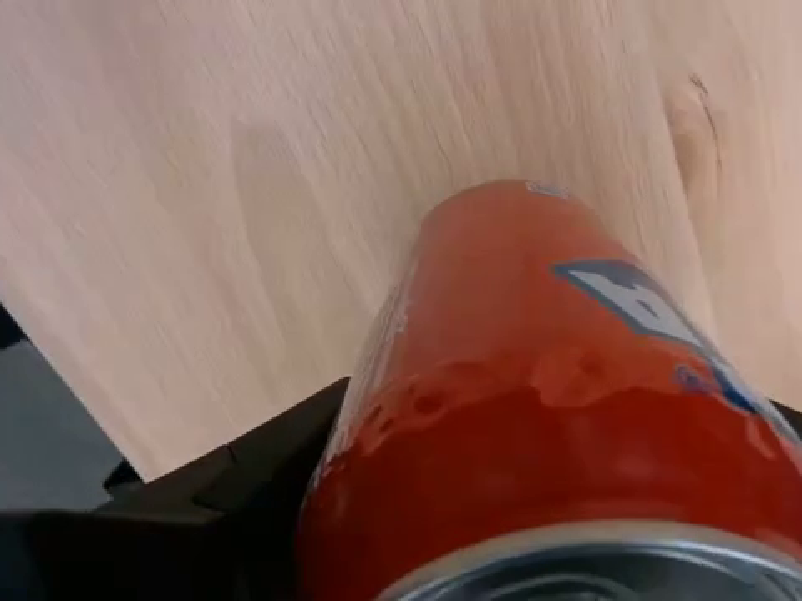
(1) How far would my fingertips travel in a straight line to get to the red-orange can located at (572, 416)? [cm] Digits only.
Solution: 5.3
